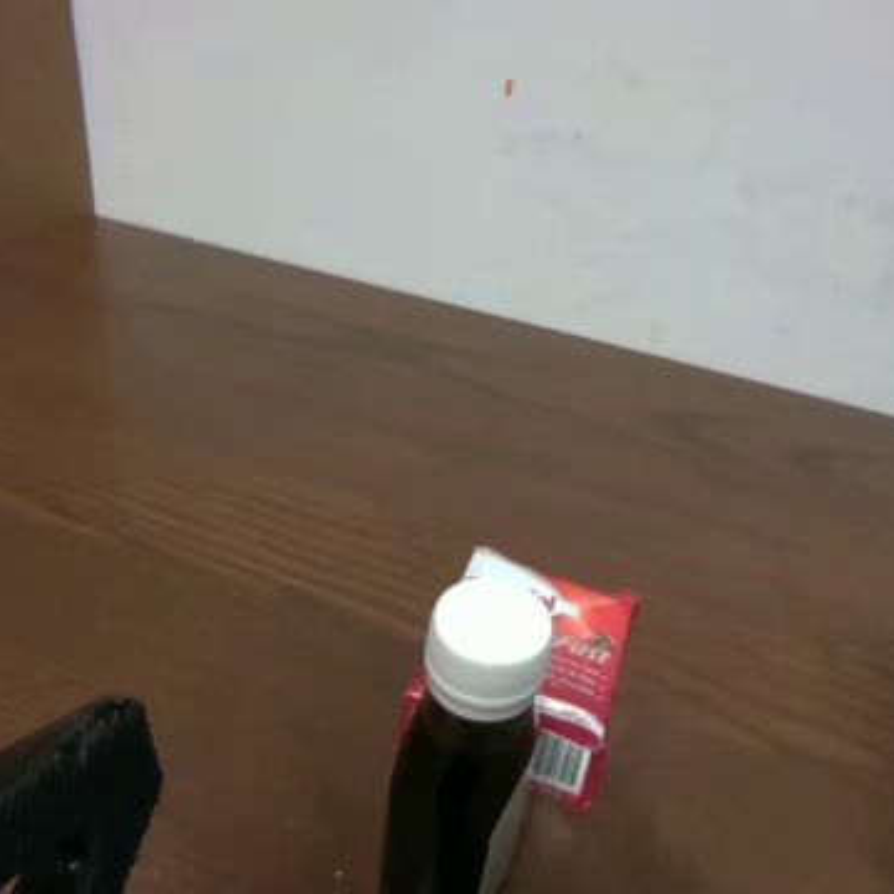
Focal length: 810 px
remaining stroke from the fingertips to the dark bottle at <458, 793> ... 70 millimetres.
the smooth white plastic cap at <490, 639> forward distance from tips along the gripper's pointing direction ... 79 millimetres.
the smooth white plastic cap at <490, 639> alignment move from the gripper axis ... 6 millimetres to the left and 51 millimetres down.
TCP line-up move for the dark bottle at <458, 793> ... 15 millimetres to the left and 91 millimetres down.
